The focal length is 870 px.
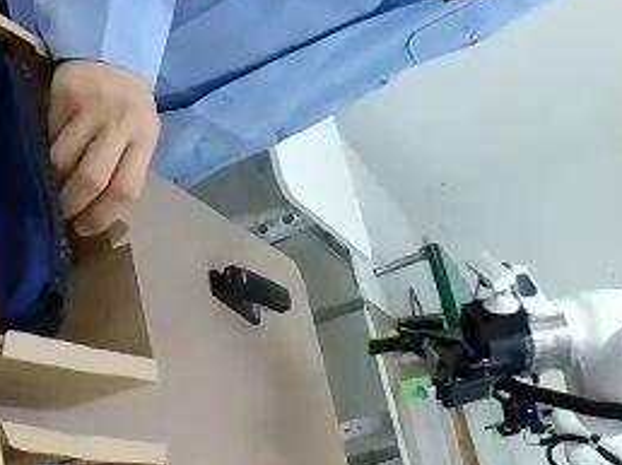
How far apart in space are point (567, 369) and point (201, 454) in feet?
1.471

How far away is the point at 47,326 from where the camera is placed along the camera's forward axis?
1.919 ft

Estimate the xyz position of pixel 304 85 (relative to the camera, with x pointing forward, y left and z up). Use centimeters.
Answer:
(90.1, 0.6, 15.3)

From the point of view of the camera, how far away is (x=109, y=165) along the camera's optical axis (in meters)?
0.580

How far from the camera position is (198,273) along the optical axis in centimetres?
96.2

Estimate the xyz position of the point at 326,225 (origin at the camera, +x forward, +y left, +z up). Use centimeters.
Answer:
(168.3, -3.0, 1.4)

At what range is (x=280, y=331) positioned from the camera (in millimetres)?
1150

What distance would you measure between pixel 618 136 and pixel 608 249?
49.9cm

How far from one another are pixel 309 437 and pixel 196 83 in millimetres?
495

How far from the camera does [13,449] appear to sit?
43.1cm

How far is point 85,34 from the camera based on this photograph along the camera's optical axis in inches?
23.18

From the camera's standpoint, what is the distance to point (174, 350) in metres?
0.836

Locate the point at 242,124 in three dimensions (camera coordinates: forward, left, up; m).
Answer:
(0.940, 0.074, 0.118)

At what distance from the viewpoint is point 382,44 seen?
2.845 ft

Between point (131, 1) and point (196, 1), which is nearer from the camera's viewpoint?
point (131, 1)

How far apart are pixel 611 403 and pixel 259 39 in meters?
0.553

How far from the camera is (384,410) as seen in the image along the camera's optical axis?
6.796 ft

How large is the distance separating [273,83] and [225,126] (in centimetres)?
8.0

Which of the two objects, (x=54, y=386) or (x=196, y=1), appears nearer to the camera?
(x=54, y=386)

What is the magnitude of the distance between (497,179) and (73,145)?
3.270 m
